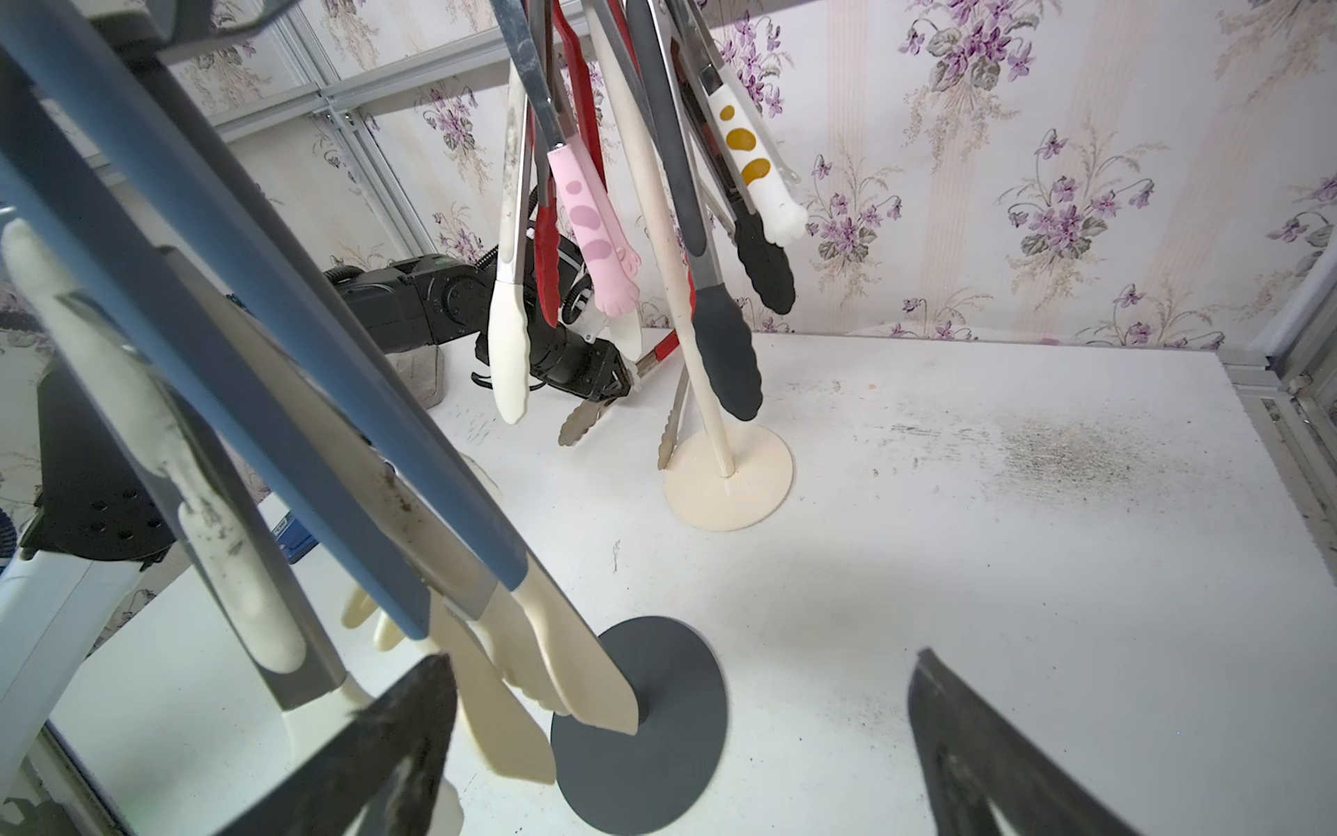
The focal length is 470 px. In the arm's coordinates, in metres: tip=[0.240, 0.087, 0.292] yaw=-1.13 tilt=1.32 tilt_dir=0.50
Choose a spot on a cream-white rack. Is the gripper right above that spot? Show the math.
Cream-white rack: pixel (732, 478)
Going straight down, the gripper lands: below the image
Offset right in the image ≈ -0.005 m
Offset up in the image ≈ 0.296 m
Image right, in the arm's axes = (cos(yaw), sin(yaw)) = (cos(-1.13), sin(-1.13)) = (0.427, -0.904)
Image up, in the arm's axes = (-sin(yaw), cos(yaw)) = (0.904, 0.427)
Move = offset right × image right + offset up × image up = -0.005 × (0.427, -0.904) + 0.296 × (0.904, 0.427) = (0.265, 0.131) m
Goal = tip + move = (0.240, 0.087) + (0.265, 0.131) = (0.505, 0.218) m
Distance to move = √(0.265² + 0.131²) = 0.296 m
Lined up (within 0.02 m)? 0.296 ≥ 0.02, so no
